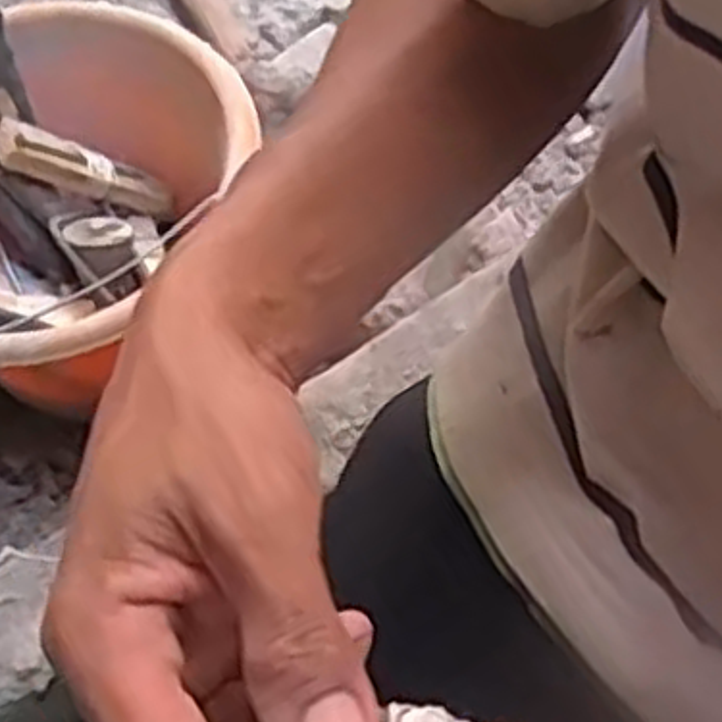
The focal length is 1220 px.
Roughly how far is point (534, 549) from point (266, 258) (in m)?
0.145

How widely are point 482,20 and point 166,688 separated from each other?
239 mm

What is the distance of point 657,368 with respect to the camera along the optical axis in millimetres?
429

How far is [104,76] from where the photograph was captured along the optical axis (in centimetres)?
78.6

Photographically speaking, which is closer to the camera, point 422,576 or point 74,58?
point 422,576

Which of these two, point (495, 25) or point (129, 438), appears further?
point (495, 25)

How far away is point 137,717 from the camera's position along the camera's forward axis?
0.897 feet

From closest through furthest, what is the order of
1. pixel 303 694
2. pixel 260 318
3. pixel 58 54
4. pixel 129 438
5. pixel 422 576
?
pixel 303 694 → pixel 129 438 → pixel 260 318 → pixel 422 576 → pixel 58 54

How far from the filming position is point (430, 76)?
1.288ft

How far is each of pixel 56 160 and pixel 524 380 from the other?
0.407 metres

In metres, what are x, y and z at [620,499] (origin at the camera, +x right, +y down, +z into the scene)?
(0.091, 0.048, 0.421)

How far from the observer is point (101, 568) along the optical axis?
28.3cm

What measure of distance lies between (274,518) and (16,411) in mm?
563

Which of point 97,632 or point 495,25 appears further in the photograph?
point 495,25

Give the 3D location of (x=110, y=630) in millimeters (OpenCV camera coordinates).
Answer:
(-57, 61, 279)

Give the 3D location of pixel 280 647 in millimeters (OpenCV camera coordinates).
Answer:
(-18, 63, 269)

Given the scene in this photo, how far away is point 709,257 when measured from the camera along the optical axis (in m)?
0.402

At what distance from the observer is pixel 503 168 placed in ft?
1.411

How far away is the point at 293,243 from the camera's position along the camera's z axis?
1.172 ft

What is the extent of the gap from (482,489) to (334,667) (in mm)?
180

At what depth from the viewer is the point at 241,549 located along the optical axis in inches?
10.92

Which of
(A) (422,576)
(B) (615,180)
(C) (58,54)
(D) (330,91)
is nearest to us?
(D) (330,91)
